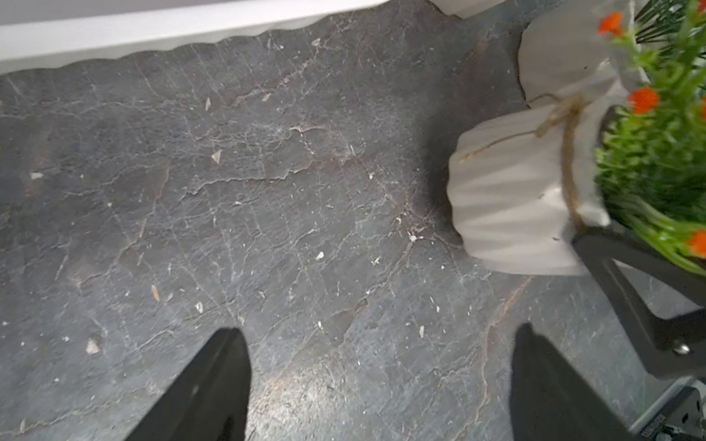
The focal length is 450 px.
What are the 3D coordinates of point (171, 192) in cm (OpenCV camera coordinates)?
(-8.8, -1.3, 20.6)

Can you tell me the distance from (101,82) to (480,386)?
31.7 cm

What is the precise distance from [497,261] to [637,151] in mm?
92

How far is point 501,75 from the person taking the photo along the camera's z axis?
361mm

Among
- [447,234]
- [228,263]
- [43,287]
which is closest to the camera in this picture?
[43,287]

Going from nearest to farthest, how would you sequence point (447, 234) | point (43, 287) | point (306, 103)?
point (43, 287) < point (306, 103) < point (447, 234)

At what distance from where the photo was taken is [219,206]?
0.223m

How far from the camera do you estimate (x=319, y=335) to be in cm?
26.1

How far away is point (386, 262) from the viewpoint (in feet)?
0.988

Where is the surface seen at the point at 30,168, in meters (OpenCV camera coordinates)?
(-0.130, -0.020, 0.164)

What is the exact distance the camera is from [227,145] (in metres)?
0.228

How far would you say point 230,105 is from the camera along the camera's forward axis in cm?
23.0

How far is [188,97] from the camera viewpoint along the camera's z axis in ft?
0.702

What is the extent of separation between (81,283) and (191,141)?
80mm

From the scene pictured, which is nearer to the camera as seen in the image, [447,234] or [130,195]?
[130,195]

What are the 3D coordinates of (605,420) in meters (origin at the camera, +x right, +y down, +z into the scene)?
(0.037, 0.028, 0.075)

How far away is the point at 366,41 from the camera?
297 millimetres

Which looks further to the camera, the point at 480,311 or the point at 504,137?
the point at 480,311

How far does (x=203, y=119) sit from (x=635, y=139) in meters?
0.196

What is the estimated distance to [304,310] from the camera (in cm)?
25.5

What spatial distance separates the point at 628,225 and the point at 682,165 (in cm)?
3.1

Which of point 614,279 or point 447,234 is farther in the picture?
point 447,234

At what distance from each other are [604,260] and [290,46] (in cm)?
19.4
